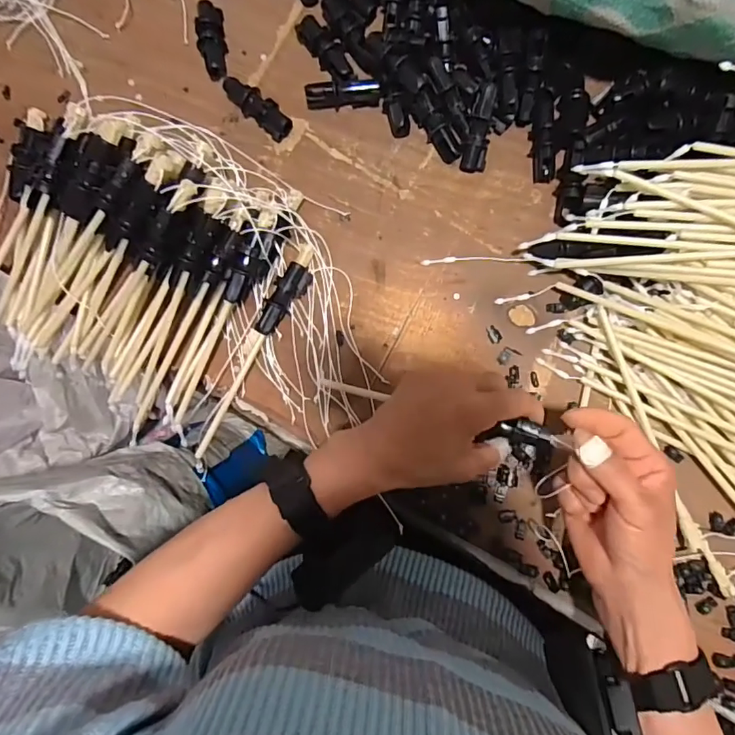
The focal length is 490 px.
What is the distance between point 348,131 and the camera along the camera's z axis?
17.75 inches

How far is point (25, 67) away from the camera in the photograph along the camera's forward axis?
484mm

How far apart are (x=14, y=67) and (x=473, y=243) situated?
0.469m

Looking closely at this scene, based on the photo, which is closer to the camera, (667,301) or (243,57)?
(667,301)

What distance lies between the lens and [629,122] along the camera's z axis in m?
0.401

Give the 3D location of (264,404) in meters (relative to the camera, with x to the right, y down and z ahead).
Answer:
(-0.089, 0.031, 0.434)

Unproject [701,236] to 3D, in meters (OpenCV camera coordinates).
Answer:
(0.253, -0.100, 0.355)

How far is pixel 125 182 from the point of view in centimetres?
37.6

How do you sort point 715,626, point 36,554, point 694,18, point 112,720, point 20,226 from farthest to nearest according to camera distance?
point 36,554 → point 20,226 → point 715,626 → point 694,18 → point 112,720

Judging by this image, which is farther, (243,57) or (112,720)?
(243,57)

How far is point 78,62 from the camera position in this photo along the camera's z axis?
0.477 meters

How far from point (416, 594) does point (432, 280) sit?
10.12 inches

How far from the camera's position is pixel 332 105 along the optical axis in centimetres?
44.9

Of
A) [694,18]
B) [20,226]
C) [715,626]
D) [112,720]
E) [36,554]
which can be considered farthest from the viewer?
[36,554]

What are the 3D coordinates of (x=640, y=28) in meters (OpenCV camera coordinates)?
(0.200, -0.249, 0.344)

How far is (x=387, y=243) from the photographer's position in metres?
0.438

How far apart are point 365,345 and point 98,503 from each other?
41.3cm

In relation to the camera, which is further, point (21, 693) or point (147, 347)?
point (147, 347)

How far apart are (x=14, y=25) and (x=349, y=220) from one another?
14.80 inches

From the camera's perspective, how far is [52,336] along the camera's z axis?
0.438m

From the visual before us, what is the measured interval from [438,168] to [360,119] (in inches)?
3.36

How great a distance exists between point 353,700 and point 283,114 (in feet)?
1.446

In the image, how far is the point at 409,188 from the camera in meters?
0.443
